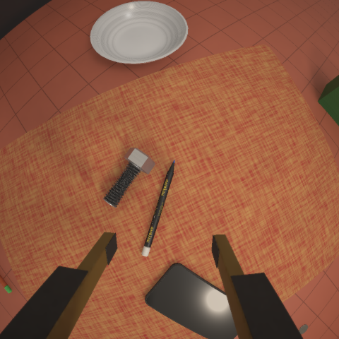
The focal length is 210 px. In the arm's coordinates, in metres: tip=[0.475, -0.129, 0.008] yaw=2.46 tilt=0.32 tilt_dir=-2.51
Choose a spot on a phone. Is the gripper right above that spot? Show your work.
Phone: pixel (192, 303)
Going straight down, the gripper lands at: (161, 229)
Error right in the picture ≈ 0.038 m
Error up in the picture ≈ -0.096 m
Picture right, in the arm's axes = (cos(yaw), sin(yaw)) = (cos(2.46), sin(2.46)) = (-0.777, 0.630)
Picture up, in the arm's axes = (-sin(yaw), cos(yaw)) = (-0.630, -0.777)
Move = error right · picture right + error up · picture up = 0.038 · (-0.777, 0.630) + (-0.096) · (-0.630, -0.777) = (0.031, 0.099) m
Goal = tip + move = (0.475, -0.129) + (0.031, 0.099) = (0.506, -0.030) m
Distance to move = √(0.031² + 0.099²) = 0.104 m
Lined up (within 0.02 m)? 0.104 ≥ 0.02, so no
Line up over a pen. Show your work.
Pen: pixel (158, 210)
Going straight down, the gripper lands at: (161, 229)
Error right in the picture ≈ -0.005 m
Error up in the picture ≈ 0.023 m
Picture right, in the arm's axes = (cos(yaw), sin(yaw)) = (cos(2.46), sin(2.46)) = (-0.777, 0.630)
Picture up, in the arm's axes = (-sin(yaw), cos(yaw)) = (-0.630, -0.777)
Move = error right · picture right + error up · picture up = -0.005 · (-0.777, 0.630) + 0.023 · (-0.630, -0.777) = (-0.011, -0.021) m
Goal = tip + move = (0.475, -0.129) + (-0.011, -0.021) = (0.464, -0.150) m
Distance to move = √((-0.011)² + (-0.021)²) = 0.024 m
Lined up before moving (within 0.02 m)? 0.024 ≥ 0.02, so no
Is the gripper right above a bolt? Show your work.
Bolt: pixel (133, 167)
Going straight down, the gripper lands at: (161, 229)
Error right in the picture ≈ -0.034 m
Error up in the picture ≈ 0.072 m
Picture right, in the arm's axes = (cos(yaw), sin(yaw)) = (cos(2.46), sin(2.46)) = (-0.777, 0.630)
Picture up, in the arm's axes = (-sin(yaw), cos(yaw)) = (-0.630, -0.777)
Move = error right · picture right + error up · picture up = -0.034 · (-0.777, 0.630) + 0.072 · (-0.630, -0.777) = (-0.019, -0.077) m
Goal = tip + move = (0.475, -0.129) + (-0.019, -0.077) = (0.456, -0.206) m
Distance to move = √((-0.019)² + (-0.077)²) = 0.079 m
Lined up (within 0.02 m)? 0.079 ≥ 0.02, so no
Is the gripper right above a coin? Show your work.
Coin: pixel (303, 328)
Going straight down, the gripper lands at: (161, 229)
Error right in the picture ≈ 0.230 m
Error up in the picture ≈ -0.188 m
Picture right, in the arm's axes = (cos(yaw), sin(yaw)) = (cos(2.46), sin(2.46)) = (-0.777, 0.630)
Picture up, in the arm's axes = (-sin(yaw), cos(yaw)) = (-0.630, -0.777)
Move = error right · picture right + error up · picture up = 0.230 · (-0.777, 0.630) + (-0.188) · (-0.630, -0.777) = (-0.060, 0.291) m
Goal = tip + move = (0.475, -0.129) + (-0.060, 0.291) = (0.415, 0.162) m
Distance to move = √((-0.060)² + 0.291²) = 0.297 m
Lined up (within 0.02 m)? 0.297 ≥ 0.02, so no
